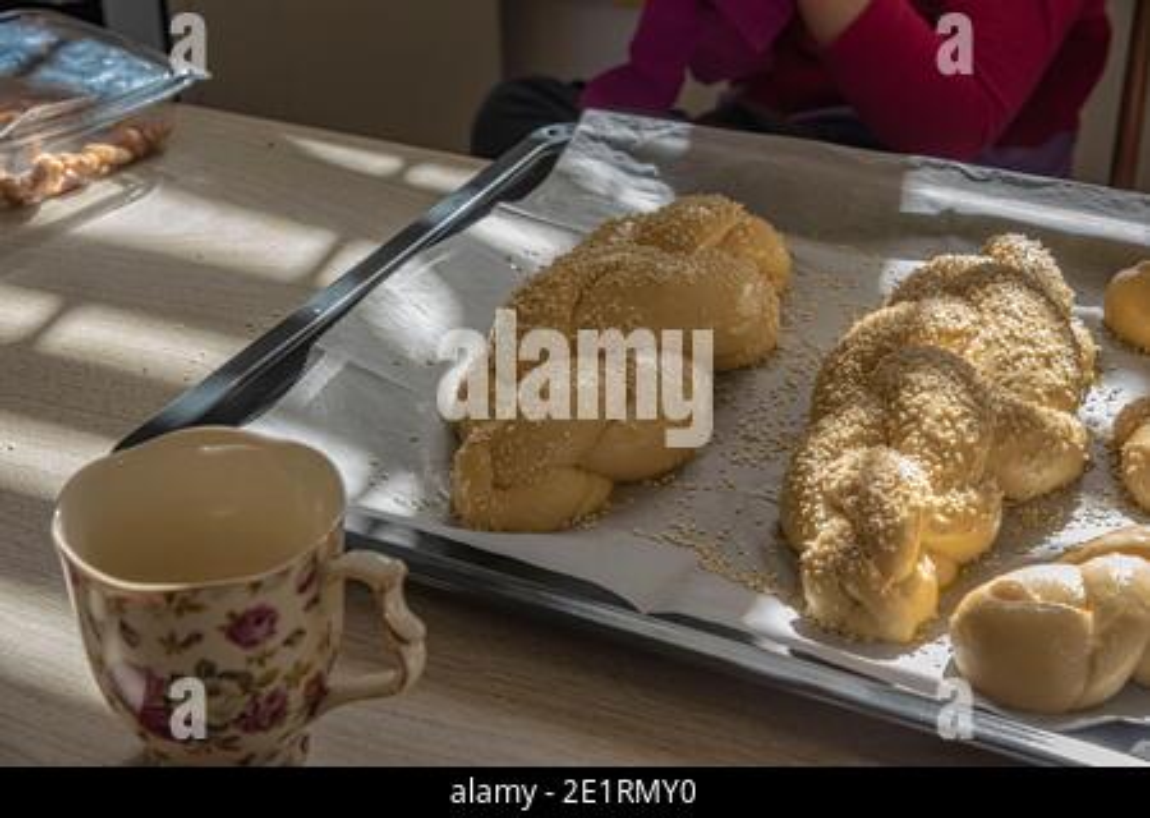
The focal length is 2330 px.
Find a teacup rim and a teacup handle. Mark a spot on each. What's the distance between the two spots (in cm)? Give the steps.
Teacup rim: pixel (205, 584), depth ~ 65.8 cm
Teacup handle: pixel (394, 630), depth ~ 70.1 cm
Difference in the image plane ~ 5.3 cm
Depth difference = 70.1 - 65.8 = 4.3 cm
Straight-line distance = sqrt(difference in the image plane**2 + depth difference**2) = sqrt(5.3**2 + 4.3**2) = 6.8 cm
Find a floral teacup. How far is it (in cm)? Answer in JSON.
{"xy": [223, 594], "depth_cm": 65.9}
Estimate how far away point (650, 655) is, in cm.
79.1
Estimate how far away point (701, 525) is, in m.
0.879
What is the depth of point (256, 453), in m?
0.718
